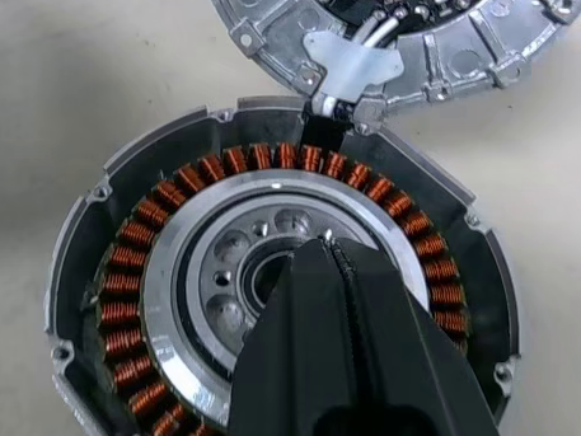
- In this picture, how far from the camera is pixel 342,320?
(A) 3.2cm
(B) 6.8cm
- (B)
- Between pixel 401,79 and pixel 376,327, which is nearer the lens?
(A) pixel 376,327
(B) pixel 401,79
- (A)
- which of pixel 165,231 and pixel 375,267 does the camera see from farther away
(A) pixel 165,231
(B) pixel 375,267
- (A)
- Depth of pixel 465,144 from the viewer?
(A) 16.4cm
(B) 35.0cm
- (A)
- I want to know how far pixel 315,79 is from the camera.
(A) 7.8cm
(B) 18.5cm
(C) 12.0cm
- (C)
